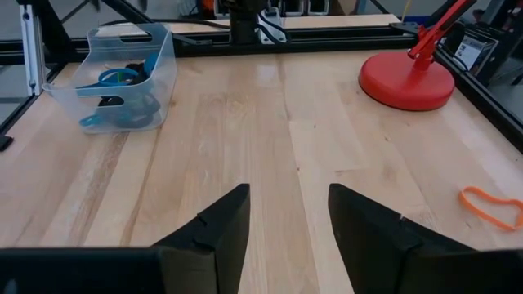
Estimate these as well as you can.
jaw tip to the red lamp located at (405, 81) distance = 395 mm
